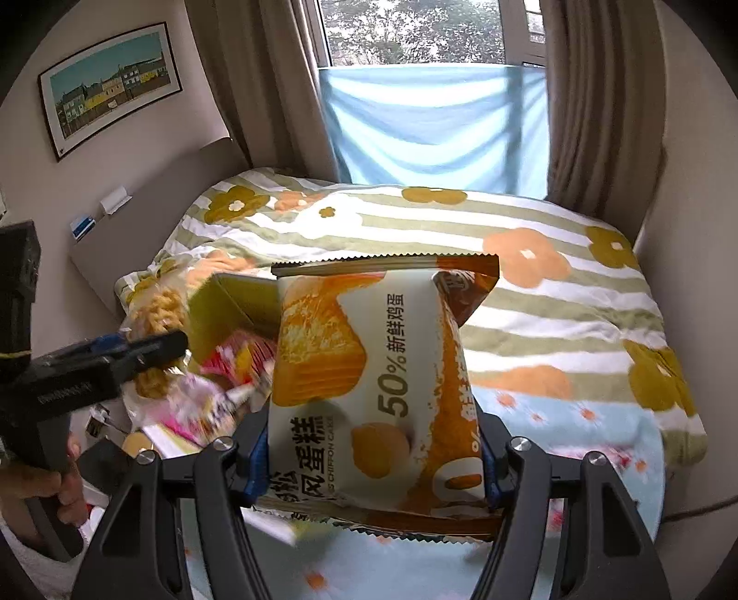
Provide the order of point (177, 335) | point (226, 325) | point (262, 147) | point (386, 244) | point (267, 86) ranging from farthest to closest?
point (262, 147), point (267, 86), point (386, 244), point (226, 325), point (177, 335)

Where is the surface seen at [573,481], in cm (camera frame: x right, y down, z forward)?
(6.1, 5.0, 5.7)

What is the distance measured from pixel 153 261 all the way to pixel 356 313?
1.299 meters

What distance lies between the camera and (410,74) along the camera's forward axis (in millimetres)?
929

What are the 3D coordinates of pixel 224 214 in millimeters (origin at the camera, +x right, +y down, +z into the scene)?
(-642, -448, 1081)

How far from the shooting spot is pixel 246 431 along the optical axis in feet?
0.273

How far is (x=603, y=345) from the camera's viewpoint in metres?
0.512

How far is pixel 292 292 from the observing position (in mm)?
104

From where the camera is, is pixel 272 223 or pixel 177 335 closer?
pixel 177 335

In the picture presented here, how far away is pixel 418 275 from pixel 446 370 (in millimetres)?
33

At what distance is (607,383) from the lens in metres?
0.418

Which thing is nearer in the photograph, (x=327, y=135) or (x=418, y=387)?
(x=418, y=387)

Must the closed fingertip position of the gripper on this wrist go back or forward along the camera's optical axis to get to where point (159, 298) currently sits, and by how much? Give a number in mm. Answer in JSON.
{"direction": "forward", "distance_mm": 27}

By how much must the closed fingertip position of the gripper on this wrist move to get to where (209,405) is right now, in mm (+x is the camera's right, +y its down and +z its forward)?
(-204, 76, 174)

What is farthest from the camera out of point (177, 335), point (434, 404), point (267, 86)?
point (267, 86)

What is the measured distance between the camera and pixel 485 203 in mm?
942

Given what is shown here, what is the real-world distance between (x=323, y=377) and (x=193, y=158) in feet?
5.114

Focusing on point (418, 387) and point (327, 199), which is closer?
point (418, 387)

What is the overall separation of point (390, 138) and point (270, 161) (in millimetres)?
674

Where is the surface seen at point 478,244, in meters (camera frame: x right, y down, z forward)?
(0.340, -0.223, 0.825)

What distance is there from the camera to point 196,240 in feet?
3.264

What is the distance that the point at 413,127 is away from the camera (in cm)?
113.7

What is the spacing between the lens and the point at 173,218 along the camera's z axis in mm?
1031

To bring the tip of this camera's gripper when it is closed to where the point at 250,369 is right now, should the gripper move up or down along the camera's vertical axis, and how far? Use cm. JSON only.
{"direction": "down", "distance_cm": 3.5}

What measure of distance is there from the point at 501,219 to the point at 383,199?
1.512 ft

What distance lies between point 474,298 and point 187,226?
1325mm

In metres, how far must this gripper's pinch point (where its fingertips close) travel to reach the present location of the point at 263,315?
0.346
